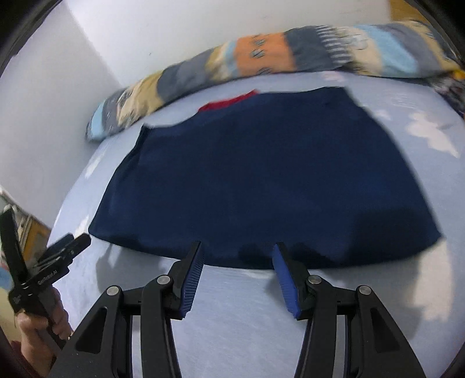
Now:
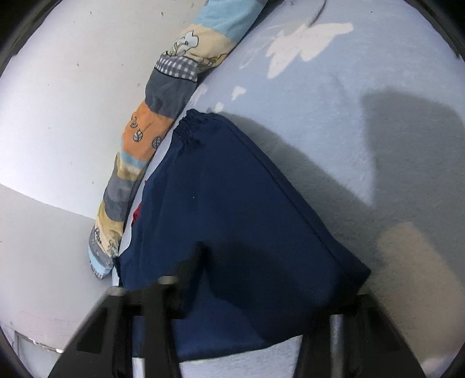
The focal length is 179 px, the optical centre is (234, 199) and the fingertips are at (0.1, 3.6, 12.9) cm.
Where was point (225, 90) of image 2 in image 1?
[371, 102]
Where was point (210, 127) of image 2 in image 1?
[364, 117]
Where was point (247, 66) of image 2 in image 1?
[394, 106]
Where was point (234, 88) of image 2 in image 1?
[381, 109]
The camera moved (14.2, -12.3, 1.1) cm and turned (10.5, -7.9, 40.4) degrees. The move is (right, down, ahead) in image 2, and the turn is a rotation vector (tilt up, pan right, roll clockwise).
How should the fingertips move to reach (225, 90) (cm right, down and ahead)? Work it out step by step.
Same point in image 1: (371, 102)
Lens distortion: too large to triangulate
Depth by eye ≈ 24.8 cm
Right of the camera ≈ -1.4 cm
Down from the camera ≈ -17.4 cm
Offset = (right, down, depth) − fingertips = (-1.4, -17.4, 24.8) − (0.1, 3.6, 12.9) = (-1.5, -21.0, 11.9) cm
If I closed now, would that point be between the fingertips? no
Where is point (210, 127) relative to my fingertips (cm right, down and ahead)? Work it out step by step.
Same point in image 1: (364, 117)
Lens distortion: too large to triangulate
Depth by eye ≈ 19.4 cm
Right of the camera ≈ -2.8 cm
Down from the camera ≈ -8.3 cm
Offset = (right, down, depth) − fingertips = (-2.8, -8.3, 19.4) − (0.1, 3.6, 12.9) = (-2.9, -11.9, 6.5) cm
If I closed now, would that point be between the fingertips? no
